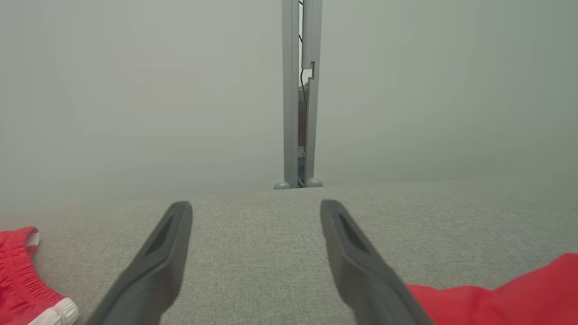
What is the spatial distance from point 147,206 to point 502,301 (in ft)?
1.278

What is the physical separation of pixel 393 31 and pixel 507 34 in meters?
0.223

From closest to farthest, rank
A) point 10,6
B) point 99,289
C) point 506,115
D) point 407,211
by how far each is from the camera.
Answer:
1. point 99,289
2. point 407,211
3. point 10,6
4. point 506,115

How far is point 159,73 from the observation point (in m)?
0.614

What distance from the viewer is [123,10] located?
0.567 m

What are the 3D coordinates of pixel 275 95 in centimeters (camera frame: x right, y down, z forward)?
(-2.9, -13.4, 65.7)

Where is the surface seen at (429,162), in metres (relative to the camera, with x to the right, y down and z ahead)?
(0.316, 0.000, 0.756)

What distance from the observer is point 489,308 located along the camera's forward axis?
0.700 feet

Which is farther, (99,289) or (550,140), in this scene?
(550,140)

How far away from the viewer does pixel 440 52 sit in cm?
66.0

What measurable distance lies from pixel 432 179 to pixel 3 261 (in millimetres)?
779

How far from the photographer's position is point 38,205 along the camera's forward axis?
692 millimetres

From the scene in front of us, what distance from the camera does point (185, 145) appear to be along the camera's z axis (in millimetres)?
676

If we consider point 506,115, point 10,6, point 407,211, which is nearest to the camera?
point 407,211

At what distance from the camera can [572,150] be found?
30.31 inches

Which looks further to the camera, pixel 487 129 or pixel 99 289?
pixel 487 129

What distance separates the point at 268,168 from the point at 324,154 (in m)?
0.128

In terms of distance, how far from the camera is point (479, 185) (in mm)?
454

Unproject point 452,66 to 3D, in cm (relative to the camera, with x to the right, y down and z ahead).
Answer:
(32.1, -18.9, 67.3)

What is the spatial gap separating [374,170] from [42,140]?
72.6cm

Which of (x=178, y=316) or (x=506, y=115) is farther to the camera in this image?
(x=506, y=115)

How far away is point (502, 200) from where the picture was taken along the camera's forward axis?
0.408 m

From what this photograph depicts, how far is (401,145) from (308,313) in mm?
571
